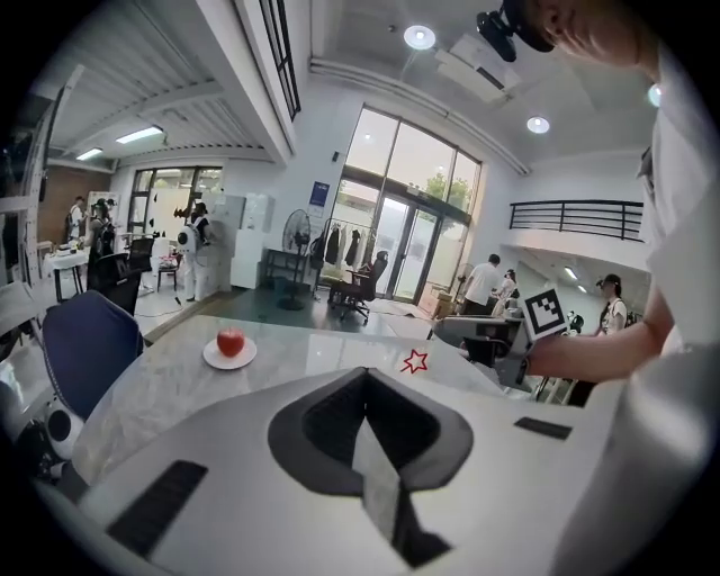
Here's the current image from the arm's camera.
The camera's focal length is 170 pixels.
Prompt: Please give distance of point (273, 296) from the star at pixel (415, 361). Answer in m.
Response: 2.60

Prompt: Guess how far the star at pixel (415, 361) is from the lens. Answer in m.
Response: 0.60

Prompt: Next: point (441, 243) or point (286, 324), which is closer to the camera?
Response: point (286, 324)

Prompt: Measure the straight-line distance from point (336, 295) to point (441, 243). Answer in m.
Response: 2.80

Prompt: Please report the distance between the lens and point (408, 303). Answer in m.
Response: 4.07

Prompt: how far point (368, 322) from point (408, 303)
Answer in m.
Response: 1.82

